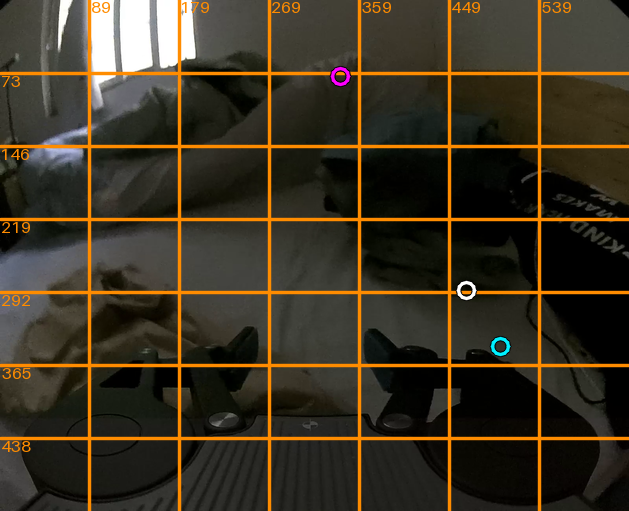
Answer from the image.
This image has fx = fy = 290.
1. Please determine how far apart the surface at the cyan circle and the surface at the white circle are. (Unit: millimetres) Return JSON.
{"value_mm": 98}
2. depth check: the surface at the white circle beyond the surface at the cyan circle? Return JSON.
{"value": true}
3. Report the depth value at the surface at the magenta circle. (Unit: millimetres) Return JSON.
{"value_mm": 721}
